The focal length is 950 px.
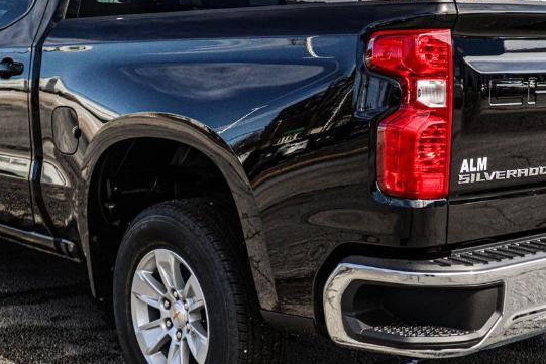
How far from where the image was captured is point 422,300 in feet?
8.98

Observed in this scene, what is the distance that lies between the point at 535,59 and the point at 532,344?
1916mm

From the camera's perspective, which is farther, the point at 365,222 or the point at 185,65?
the point at 185,65

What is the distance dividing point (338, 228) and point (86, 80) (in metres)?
1.43

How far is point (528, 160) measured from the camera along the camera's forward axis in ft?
9.59

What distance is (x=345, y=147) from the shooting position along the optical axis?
9.17 ft

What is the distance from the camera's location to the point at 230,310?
125 inches

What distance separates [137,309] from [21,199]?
94cm

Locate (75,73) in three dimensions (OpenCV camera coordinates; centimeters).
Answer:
(-80, -44, 383)

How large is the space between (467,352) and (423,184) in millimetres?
508

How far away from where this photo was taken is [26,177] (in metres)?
4.17

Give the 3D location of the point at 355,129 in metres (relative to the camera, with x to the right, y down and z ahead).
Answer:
(0.24, -0.15, 2.77)

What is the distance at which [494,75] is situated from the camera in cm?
279

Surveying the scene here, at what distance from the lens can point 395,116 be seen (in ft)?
8.86

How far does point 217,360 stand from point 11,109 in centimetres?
164

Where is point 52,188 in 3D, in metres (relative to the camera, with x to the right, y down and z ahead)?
(-0.93, 0.03, 4.03)

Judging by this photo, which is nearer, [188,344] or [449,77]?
[449,77]

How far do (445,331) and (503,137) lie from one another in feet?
1.98

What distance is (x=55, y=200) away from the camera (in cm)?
404

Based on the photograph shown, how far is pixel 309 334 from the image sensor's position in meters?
3.00

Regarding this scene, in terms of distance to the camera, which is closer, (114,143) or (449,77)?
(449,77)
